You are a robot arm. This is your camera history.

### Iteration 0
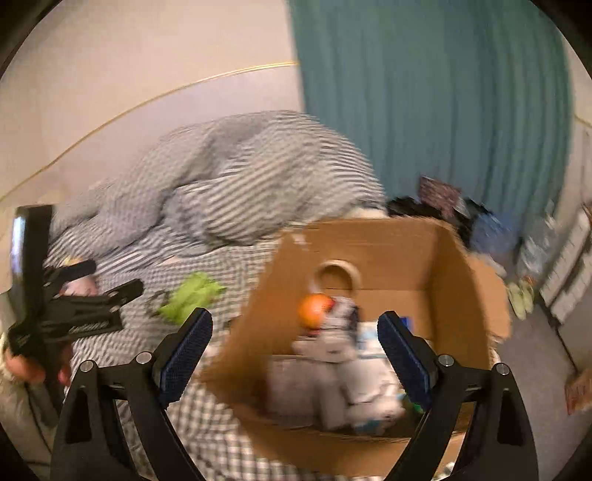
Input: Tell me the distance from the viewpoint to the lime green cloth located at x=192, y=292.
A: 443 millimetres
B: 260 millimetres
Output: A
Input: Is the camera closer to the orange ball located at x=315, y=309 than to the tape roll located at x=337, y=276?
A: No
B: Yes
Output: B

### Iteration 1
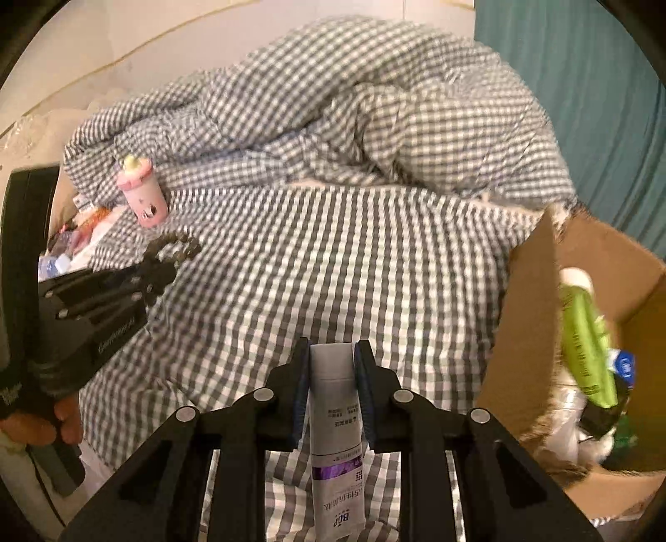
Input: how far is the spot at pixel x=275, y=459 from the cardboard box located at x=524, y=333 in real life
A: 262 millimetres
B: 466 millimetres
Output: A
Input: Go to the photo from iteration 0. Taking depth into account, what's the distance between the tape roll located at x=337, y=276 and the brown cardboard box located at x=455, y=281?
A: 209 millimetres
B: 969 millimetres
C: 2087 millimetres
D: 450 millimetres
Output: A
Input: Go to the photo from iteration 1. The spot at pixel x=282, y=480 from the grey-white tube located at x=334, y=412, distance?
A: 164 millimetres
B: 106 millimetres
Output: A
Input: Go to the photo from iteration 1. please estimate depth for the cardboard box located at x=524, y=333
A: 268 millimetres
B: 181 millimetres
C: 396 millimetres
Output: B
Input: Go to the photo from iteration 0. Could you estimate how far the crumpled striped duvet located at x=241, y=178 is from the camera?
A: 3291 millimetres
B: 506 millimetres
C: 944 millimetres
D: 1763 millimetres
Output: B
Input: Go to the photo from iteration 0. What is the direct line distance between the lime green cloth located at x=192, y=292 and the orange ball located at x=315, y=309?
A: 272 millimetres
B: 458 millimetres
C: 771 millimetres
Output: A
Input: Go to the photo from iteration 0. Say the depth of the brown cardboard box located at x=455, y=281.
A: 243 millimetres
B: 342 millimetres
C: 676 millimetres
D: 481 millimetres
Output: A
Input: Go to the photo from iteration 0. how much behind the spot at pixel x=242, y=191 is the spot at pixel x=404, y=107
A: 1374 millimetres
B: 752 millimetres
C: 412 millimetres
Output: B
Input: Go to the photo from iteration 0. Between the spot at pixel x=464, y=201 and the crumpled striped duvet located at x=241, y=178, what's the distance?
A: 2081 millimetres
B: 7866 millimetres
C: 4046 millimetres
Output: A
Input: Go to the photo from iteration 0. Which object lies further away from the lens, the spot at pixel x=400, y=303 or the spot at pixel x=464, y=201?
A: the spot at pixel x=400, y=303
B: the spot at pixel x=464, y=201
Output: B
